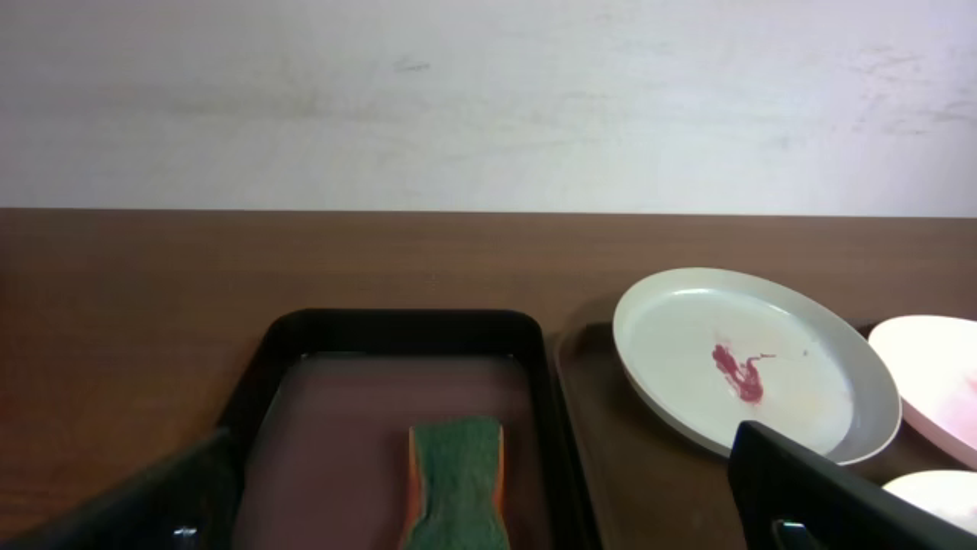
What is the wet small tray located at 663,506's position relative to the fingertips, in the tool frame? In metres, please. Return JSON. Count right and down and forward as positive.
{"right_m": 0.096, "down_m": 0.163, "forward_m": 0.119}
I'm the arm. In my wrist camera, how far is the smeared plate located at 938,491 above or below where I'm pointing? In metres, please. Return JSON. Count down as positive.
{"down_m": 0.153}
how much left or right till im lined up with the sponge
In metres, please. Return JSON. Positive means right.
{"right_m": -0.018}
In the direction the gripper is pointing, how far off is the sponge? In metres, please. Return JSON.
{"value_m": 0.129}
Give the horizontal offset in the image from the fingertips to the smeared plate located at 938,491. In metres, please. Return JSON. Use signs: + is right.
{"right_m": 0.247}
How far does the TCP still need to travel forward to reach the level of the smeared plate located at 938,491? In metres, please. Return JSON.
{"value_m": 0.121}
